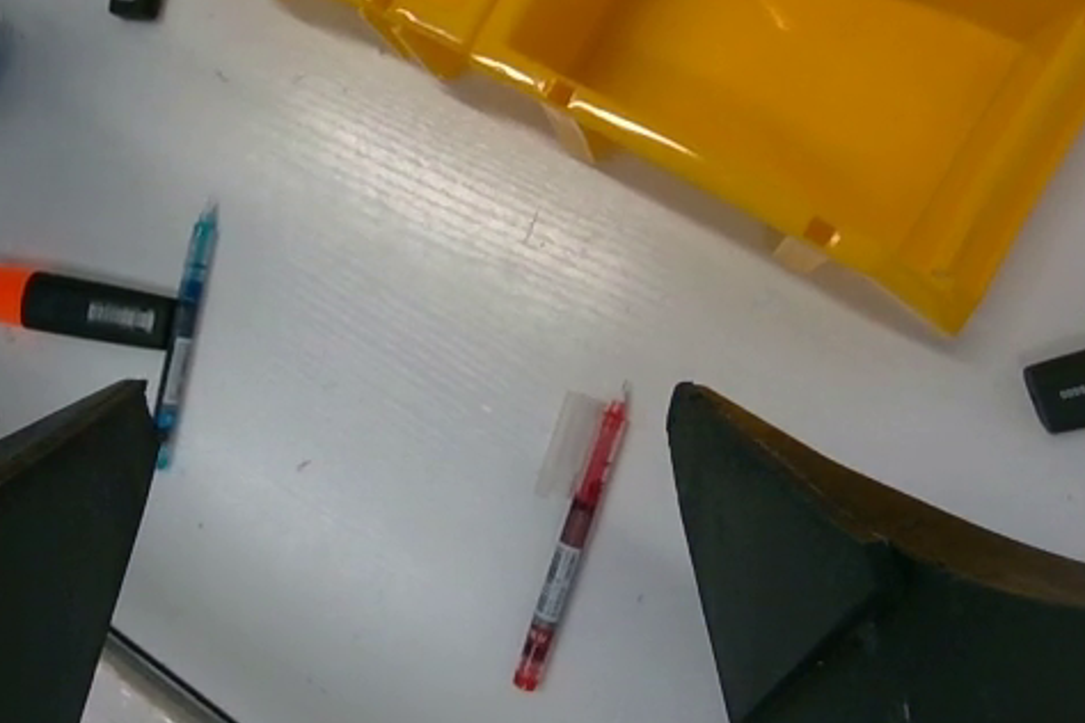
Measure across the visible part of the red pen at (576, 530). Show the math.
Real size ≈ 12.0 cm
Opposite edges: (523, 690), (623, 390)
Apparent size = √((623 - 523)² + (690 - 390)²) = 316 px
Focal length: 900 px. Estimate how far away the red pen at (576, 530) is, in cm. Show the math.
Depth = focal length × real size / apparent size = 900 × 12.0 / 316 = 34.2 cm
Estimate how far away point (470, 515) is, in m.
0.358
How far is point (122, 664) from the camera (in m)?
0.393
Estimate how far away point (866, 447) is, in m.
0.320
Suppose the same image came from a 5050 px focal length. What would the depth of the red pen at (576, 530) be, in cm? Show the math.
Depth = focal length × real size / apparent size = 5050 × 12.0 / 316 = 191.8 cm
